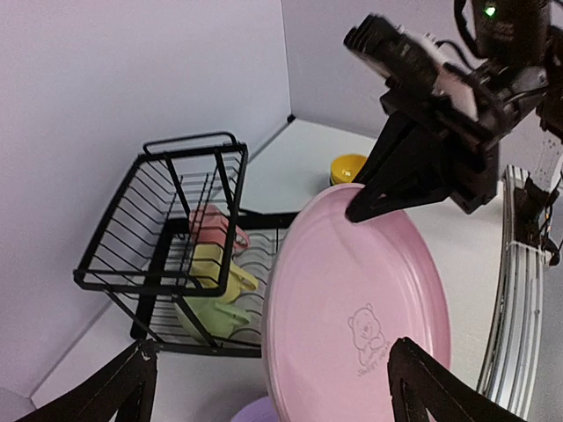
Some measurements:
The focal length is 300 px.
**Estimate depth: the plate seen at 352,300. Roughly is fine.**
The depth is 19 centimetres.

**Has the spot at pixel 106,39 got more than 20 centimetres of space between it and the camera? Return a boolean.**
True

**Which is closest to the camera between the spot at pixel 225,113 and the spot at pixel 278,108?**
That's the spot at pixel 225,113.

